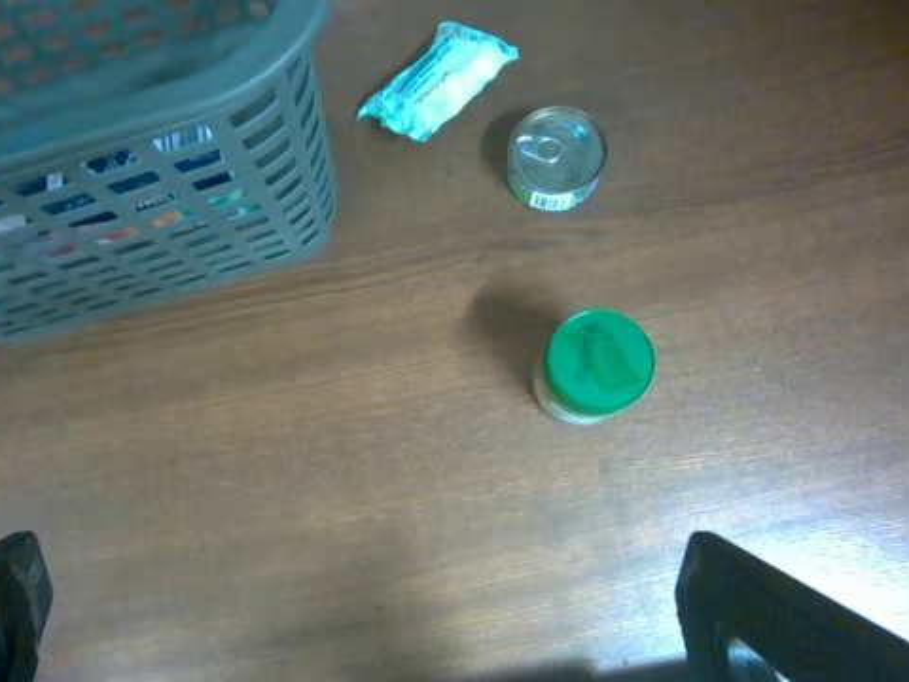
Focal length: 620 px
<question>Tell me how much farther the gripper must advance to line up with the green-lidded jar at [595, 366]. A rough figure will do. Don't use digits.</question>
<answer>Two hundred seventy-three millimetres.</answer>
<question>Where is the basket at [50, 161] left-right relative to the gripper fingers, and how far? A rough figure will do. Don't use digits.</question>
<answer>Left: one hundred twenty-eight millimetres.</answer>
<question>Please estimate how far the basket lies ahead of the gripper tips along its pointing axis. A rough figure will do. Don't use digits.</question>
<answer>One hundred eighty millimetres.</answer>
<question>Give me the side offset to the green-lidded jar at [595, 366], measured from the fingertips. A rough figure will do. Don't use digits.</question>
<answer>Right: one hundred forty-two millimetres.</answer>
